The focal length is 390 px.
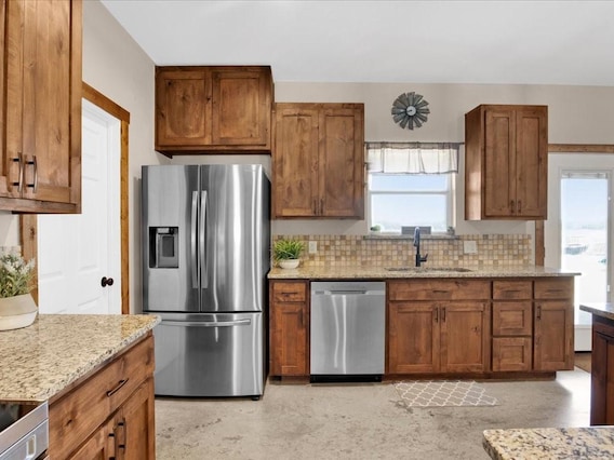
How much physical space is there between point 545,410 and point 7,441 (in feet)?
10.5

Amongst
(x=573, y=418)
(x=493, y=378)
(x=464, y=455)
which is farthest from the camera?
(x=493, y=378)

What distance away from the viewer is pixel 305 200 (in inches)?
137

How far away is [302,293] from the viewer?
3.16 m

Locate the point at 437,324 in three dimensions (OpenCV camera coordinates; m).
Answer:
(1.08, 0.78, 3.25)

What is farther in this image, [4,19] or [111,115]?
[111,115]

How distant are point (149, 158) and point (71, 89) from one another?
5.56 ft

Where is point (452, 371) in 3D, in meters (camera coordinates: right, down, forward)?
(1.21, 1.18, 3.27)

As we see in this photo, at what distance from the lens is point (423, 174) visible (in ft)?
12.8

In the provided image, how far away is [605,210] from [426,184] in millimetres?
1795

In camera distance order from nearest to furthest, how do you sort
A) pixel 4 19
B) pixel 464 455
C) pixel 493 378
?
pixel 4 19
pixel 464 455
pixel 493 378

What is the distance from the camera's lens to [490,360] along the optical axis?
3280mm

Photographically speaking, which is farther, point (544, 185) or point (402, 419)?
point (544, 185)

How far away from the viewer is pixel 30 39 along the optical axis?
4.42 feet

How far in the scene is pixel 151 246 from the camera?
2868 mm

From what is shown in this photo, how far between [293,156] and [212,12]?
132 cm

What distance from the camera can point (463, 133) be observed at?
390 centimetres

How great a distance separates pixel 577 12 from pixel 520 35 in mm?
367

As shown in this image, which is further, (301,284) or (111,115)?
(301,284)

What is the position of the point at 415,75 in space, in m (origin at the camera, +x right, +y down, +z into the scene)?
(1.02, -1.46, 3.68)

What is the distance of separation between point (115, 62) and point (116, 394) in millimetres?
2209

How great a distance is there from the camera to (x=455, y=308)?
326 cm

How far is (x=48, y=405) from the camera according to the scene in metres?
0.98
